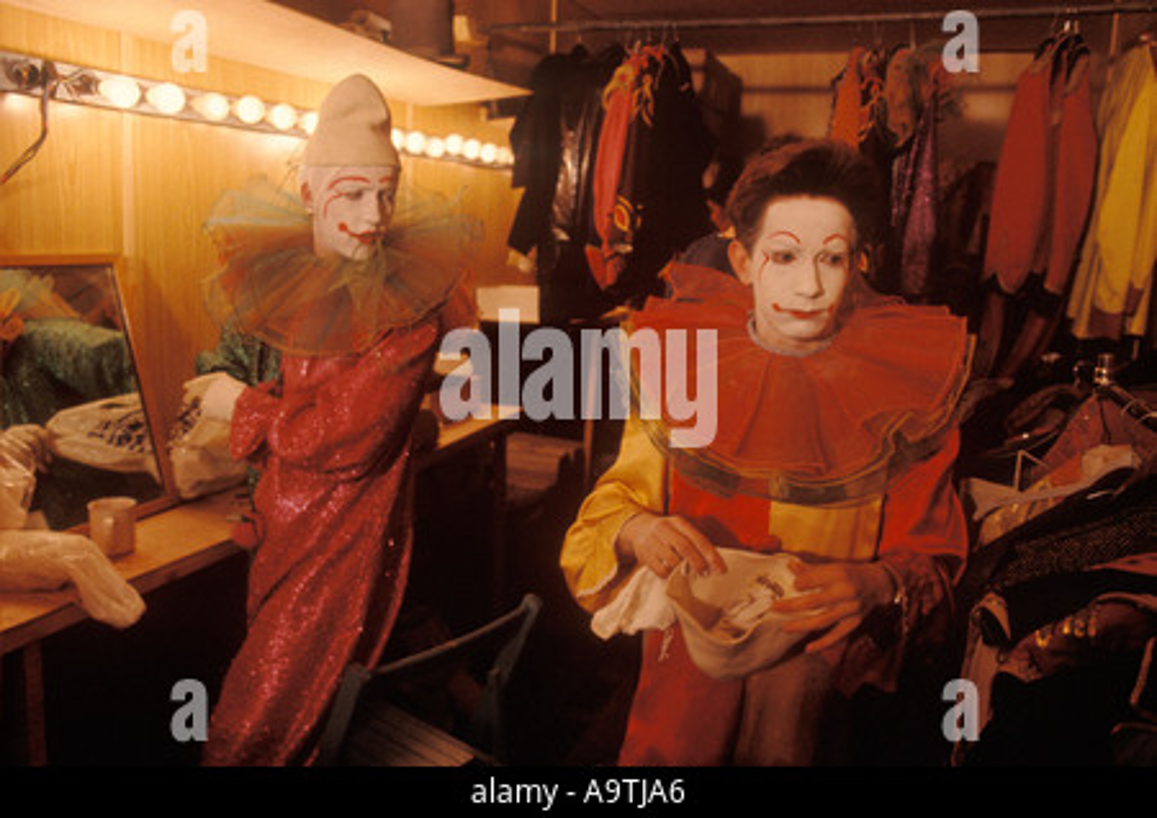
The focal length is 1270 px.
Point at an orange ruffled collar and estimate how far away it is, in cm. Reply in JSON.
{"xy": [808, 394], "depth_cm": 184.9}
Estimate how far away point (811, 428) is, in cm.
185.7
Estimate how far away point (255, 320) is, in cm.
201.3
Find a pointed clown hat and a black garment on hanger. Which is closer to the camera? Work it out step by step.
Pointed clown hat: pixel (353, 127), depth ≈ 199.5 cm
Black garment on hanger: pixel (561, 178), depth ≈ 289.4 cm
Depths: 199.5 < 289.4
Closer: pointed clown hat
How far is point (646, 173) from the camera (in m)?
2.569
